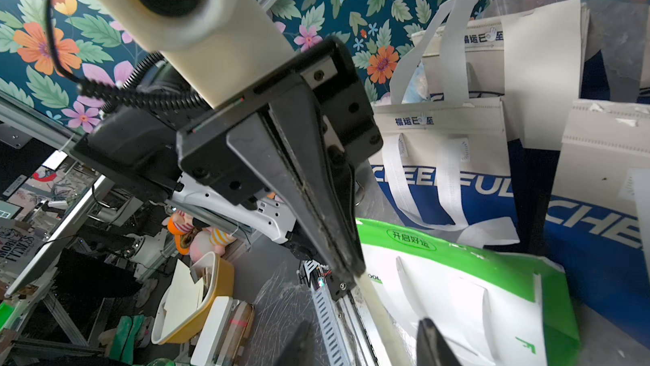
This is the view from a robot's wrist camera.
Query: Which way must you shift to be aligned with the bags at pixel column 545, row 69: left or right? Answer in JSON.
Result: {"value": "right"}
Query: From the gripper's perspective, how far above or below its aim is the bags at pixel column 545, row 69 (cm)? Answer in JSON. Count down as positive.
Result: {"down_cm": -5.9}
Query: Please find the distance between the white-and-green bag at pixel column 481, row 300 and the gripper's fingertips. (in cm) Answer in JSON.
Result: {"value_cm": 15.5}
Query: Along the gripper's axis, how far is the bags at pixel column 545, row 69 ahead of the jaws (cm)? Answer in JSON.
Result: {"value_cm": 22.6}
